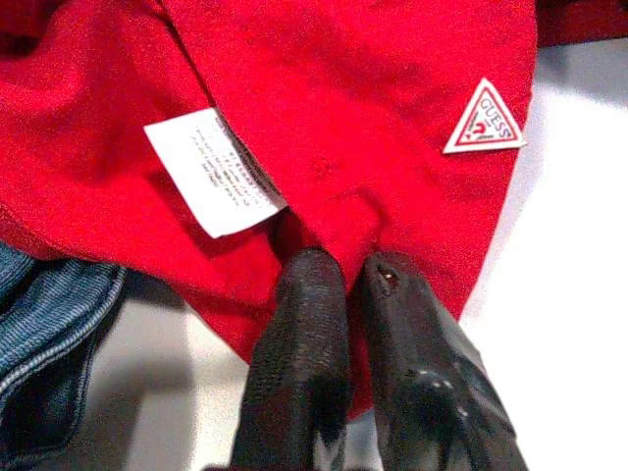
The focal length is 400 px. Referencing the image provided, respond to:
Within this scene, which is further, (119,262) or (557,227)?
(557,227)

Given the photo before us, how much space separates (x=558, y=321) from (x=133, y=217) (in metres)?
0.12

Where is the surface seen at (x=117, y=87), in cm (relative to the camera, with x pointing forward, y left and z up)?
(10.7, 5.5, 4.2)

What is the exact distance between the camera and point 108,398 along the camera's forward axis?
11.5 cm

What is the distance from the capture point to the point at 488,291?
0.12 m

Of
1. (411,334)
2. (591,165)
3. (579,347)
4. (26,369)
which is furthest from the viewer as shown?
(591,165)

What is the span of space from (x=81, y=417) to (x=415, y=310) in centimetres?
10.2

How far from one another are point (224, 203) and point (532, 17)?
10.2 centimetres

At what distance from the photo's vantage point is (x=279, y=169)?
0.326 ft

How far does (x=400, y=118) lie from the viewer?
111 mm

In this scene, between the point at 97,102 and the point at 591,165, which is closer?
the point at 97,102

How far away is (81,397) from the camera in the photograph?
11.1 centimetres

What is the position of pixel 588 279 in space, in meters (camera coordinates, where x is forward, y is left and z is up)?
(0.120, -0.083, -0.012)

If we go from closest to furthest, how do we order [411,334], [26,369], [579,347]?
[411,334] → [26,369] → [579,347]

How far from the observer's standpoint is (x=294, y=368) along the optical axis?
0.190 feet

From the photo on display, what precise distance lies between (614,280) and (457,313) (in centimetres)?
5.1

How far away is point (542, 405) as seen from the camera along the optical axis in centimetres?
10.8

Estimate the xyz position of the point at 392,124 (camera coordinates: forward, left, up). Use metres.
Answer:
(0.111, -0.021, 0.033)

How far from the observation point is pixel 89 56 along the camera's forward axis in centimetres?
10.3

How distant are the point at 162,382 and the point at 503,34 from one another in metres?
0.14

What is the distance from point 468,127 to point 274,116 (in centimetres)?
5.4

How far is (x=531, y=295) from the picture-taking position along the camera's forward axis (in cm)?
11.8
